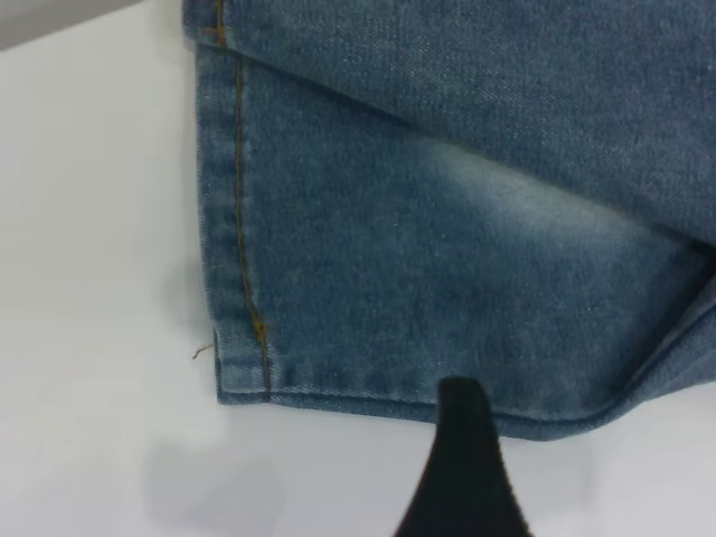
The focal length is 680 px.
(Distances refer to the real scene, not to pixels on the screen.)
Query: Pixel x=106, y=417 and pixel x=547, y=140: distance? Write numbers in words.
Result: eighteen centimetres
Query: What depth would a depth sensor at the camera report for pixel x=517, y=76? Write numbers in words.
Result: twenty-four centimetres
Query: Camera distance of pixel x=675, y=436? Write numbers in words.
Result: twenty-five centimetres
